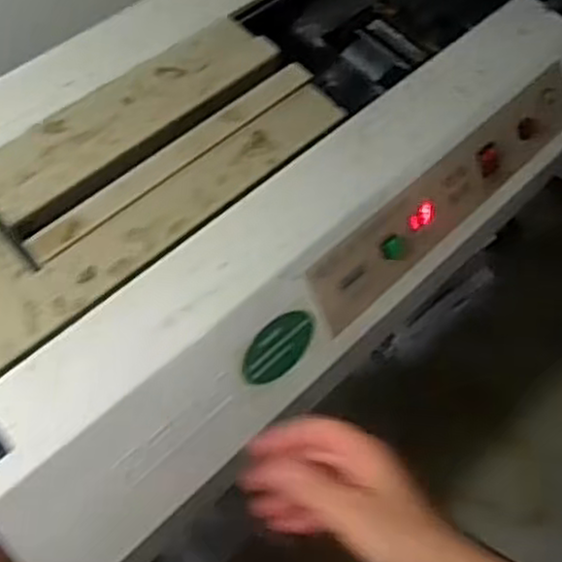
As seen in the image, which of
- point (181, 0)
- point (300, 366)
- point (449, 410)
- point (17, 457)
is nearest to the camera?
point (17, 457)

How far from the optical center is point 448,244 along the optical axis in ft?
2.531

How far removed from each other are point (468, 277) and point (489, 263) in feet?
0.229

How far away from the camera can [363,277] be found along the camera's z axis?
0.690m

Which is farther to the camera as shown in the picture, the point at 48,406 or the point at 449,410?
the point at 449,410

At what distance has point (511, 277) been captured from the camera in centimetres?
172.6

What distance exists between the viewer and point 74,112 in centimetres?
68.9

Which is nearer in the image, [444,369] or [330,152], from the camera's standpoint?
[330,152]

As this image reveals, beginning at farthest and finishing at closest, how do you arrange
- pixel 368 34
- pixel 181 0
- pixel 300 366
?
1. pixel 368 34
2. pixel 181 0
3. pixel 300 366

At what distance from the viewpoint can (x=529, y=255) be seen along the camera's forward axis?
5.632 feet

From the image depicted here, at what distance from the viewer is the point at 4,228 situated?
61.4cm

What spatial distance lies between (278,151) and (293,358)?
0.193m

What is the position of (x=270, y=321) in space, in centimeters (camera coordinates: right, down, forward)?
(-1.0, 3.4, 63.7)

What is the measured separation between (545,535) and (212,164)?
1370mm

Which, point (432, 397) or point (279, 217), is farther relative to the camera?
point (432, 397)

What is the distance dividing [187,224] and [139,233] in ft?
0.143

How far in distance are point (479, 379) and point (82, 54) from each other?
1.336 metres

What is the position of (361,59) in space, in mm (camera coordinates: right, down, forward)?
(103, -283, 901)

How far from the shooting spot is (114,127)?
677 mm

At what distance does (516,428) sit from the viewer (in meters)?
1.718

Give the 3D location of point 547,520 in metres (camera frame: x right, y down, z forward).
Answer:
(0.581, 0.517, 1.678)

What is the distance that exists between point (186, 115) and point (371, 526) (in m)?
0.415

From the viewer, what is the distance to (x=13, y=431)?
0.546m
